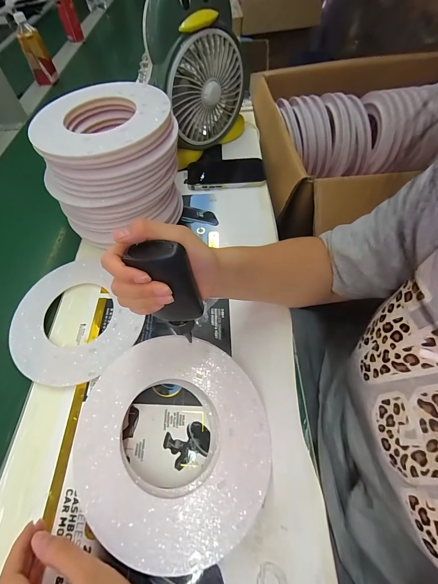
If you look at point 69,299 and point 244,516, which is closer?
point 244,516

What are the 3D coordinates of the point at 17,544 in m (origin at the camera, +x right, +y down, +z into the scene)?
(-0.171, 0.209, 0.239)

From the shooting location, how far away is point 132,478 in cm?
28.1

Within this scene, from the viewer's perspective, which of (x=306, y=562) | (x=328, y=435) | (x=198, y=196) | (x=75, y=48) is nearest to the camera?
(x=306, y=562)

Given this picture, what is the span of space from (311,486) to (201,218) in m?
0.391

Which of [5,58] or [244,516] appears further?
[5,58]

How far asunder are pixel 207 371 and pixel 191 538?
5.43 inches

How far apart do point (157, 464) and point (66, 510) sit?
0.329ft

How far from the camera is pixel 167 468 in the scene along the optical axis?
0.319 m

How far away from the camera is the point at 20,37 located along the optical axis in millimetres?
717

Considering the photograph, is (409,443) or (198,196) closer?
(409,443)

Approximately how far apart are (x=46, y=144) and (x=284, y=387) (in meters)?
0.424

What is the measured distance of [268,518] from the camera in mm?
305

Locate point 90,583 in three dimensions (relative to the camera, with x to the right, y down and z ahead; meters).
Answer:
(-0.102, 0.220, 0.231)

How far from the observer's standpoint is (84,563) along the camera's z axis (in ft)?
0.785

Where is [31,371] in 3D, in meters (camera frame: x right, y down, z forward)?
(-0.246, 0.101, 0.348)

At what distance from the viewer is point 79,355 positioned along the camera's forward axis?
0.361 meters

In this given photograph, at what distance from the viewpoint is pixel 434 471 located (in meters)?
0.262

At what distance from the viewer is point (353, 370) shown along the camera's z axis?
1.244 ft

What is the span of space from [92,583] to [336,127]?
82.7 centimetres

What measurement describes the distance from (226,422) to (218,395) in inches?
1.05

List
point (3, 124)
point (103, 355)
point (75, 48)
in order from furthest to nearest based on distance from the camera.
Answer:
point (75, 48) > point (3, 124) > point (103, 355)

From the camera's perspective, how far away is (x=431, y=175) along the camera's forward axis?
277 millimetres
